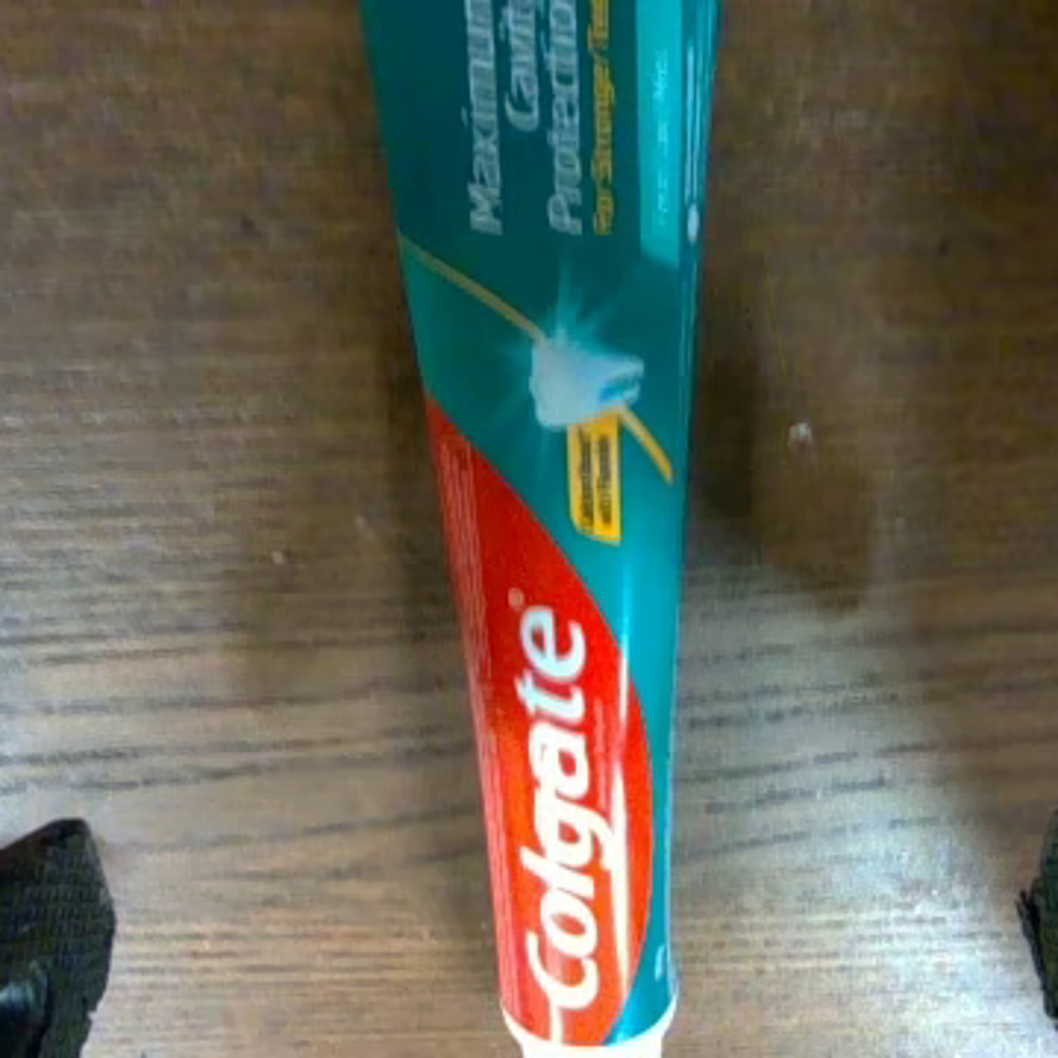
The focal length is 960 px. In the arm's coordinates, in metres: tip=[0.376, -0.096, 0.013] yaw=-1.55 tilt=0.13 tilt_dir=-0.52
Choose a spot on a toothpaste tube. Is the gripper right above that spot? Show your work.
Toothpaste tube: pixel (539, 92)
Going straight down, the gripper lands at: (570, 858)
Offset right in the image: about -0.003 m
Offset up in the image: about 0.071 m
Image right, in the arm's axes = (cos(yaw), sin(yaw)) = (cos(-1.55), sin(-1.55)) = (0.021, -1.000)
Image up, in the arm's axes = (-sin(yaw), cos(yaw)) = (1.000, 0.021)
Move = offset right * image right + offset up * image up = -0.003 * (0.021, -1.000) + 0.071 * (1.000, 0.021) = (0.071, 0.004) m
Target = tip + move = (0.376, -0.096) + (0.071, 0.004) = (0.447, -0.092) m
Length of the move = sqrt(0.071^2 + 0.004^2) = 0.071 m
Lined up (within 0.02 m)? 0.071 >= 0.02, so no
